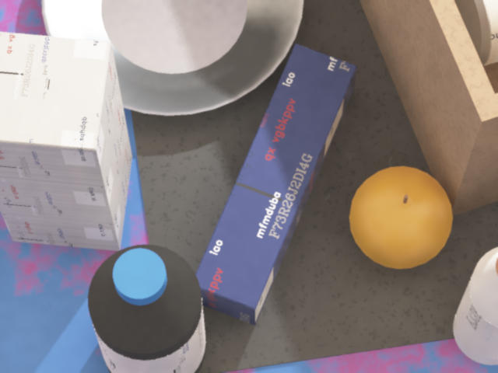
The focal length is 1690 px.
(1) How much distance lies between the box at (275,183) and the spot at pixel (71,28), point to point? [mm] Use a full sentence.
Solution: In the real scene, the box at (275,183) and the spot at pixel (71,28) are separated by 189 mm, point to point.
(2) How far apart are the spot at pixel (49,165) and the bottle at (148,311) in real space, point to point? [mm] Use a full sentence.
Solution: The actual distance between the spot at pixel (49,165) and the bottle at (148,311) is close to 105 mm.
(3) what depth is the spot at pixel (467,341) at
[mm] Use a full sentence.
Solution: Looking through the camera, the spot at pixel (467,341) is about 1086 mm away.
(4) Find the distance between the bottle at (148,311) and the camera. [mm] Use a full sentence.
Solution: The bottle at (148,311) sits 974 mm from the camera.
